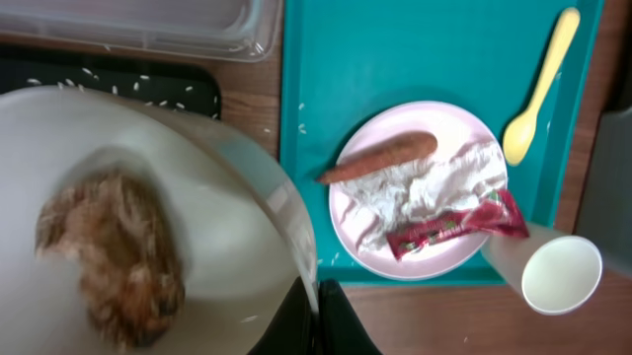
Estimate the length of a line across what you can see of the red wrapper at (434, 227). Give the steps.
True span ≈ 13.3 cm
Endpoints: (386, 236), (519, 212)
Span in pixels = √((519 − 386)² + (236 − 212)²) = 135 px
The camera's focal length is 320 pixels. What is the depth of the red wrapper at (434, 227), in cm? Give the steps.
Distance = focal length × true span / span in pixels = 320 × 13.3 / 135 = 31.5 cm
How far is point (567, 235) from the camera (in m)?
0.281
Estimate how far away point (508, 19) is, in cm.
31.3
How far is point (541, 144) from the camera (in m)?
0.346
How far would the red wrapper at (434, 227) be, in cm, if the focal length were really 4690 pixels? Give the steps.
Distance = focal length × true span / span in pixels = 4690 × 13.3 / 135 = 462.1 cm
